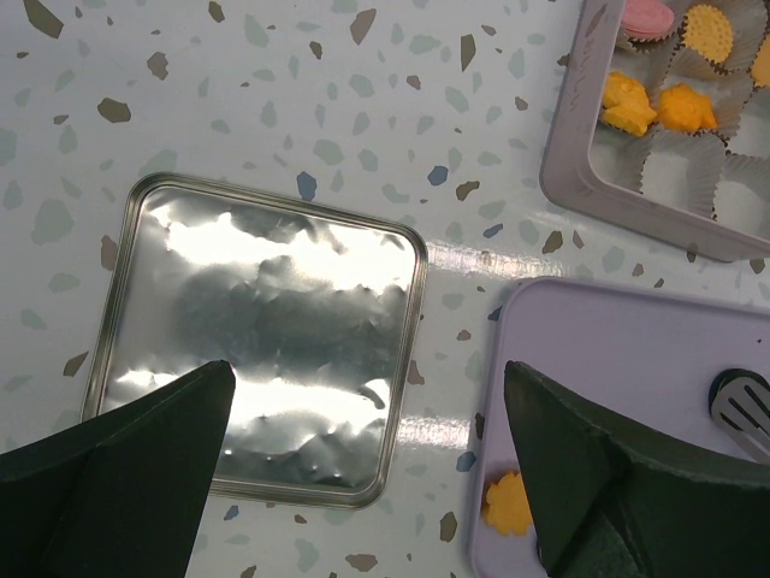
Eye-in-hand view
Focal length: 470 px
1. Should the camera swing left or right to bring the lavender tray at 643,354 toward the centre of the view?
Right
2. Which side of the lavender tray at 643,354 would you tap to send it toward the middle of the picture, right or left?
Right
